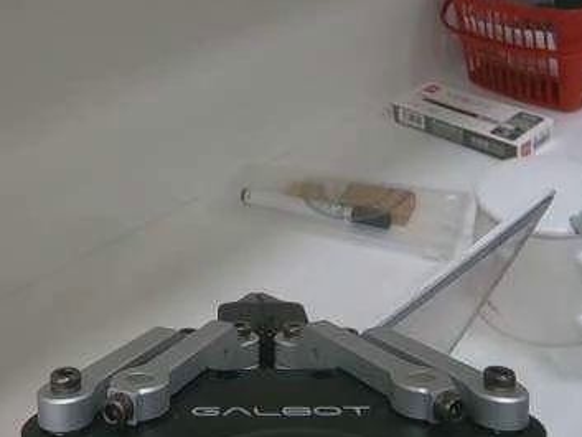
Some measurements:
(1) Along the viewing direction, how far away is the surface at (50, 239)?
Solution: 57.7 centimeters from the camera.
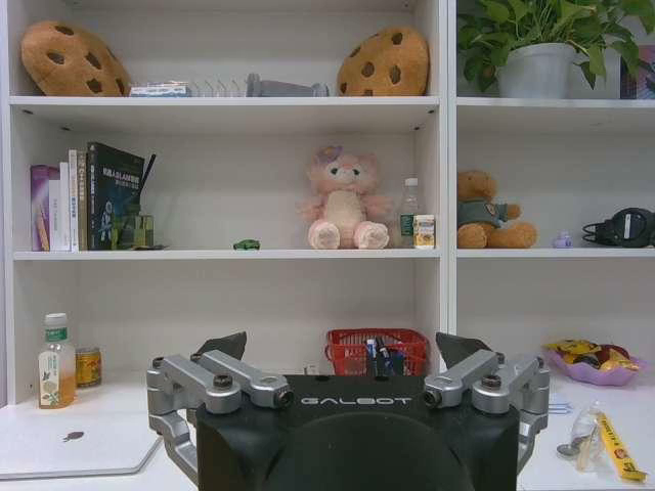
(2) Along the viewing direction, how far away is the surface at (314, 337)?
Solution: 113.9 centimeters from the camera.
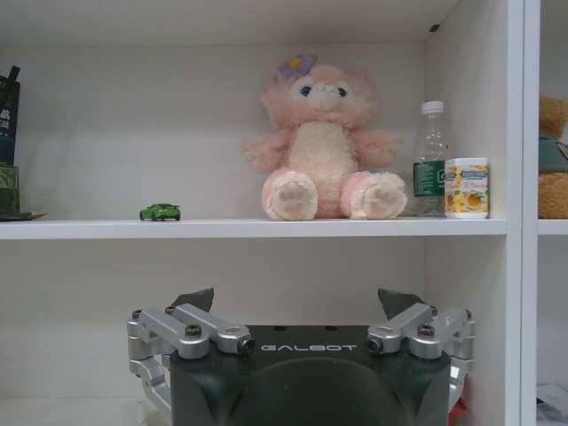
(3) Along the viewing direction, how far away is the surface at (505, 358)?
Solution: 42.2 centimeters from the camera.
